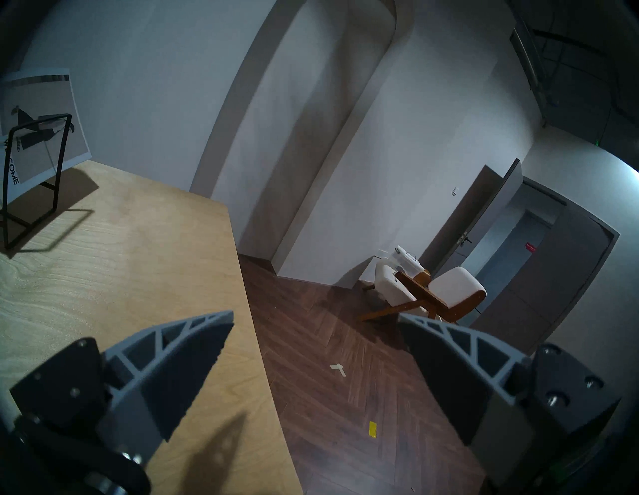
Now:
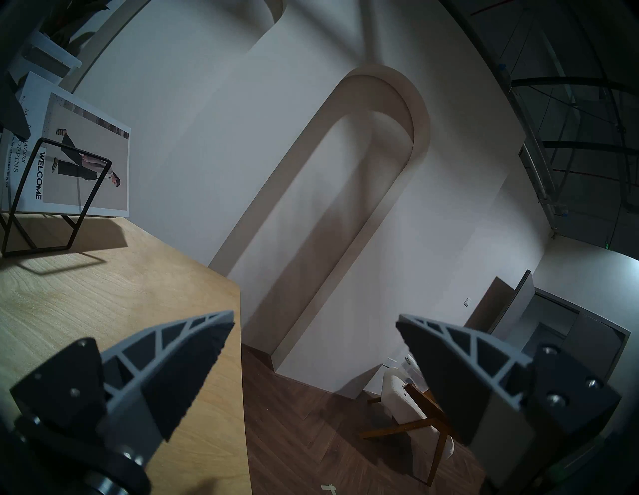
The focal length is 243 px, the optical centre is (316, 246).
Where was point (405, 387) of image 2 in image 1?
[396, 275]
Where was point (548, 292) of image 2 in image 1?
[536, 181]
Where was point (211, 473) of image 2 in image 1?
[234, 381]
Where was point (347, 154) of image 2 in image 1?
[321, 38]
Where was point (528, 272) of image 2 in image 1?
[517, 160]
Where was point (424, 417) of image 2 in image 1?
[414, 299]
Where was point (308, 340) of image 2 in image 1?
[303, 242]
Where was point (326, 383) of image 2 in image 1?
[324, 278]
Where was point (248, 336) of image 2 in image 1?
[245, 247]
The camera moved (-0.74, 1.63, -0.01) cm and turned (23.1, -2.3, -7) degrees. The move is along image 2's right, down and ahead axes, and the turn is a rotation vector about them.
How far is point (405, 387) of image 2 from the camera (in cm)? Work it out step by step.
Match in image 1: (396, 275)
Lens distortion: too large to triangulate
Depth ≈ 153.4 cm
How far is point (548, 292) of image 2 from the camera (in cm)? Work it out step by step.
Match in image 1: (536, 181)
Lens distortion: too large to triangulate
Depth ≈ 260.0 cm
